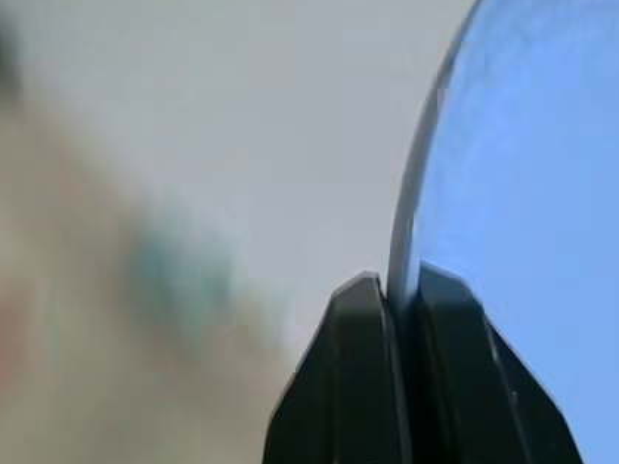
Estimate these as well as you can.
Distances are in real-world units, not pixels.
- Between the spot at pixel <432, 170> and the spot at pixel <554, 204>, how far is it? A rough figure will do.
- 5 cm.
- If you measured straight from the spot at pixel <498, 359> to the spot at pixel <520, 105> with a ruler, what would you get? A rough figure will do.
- 7 cm.
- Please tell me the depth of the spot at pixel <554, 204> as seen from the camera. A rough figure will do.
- 13 cm.
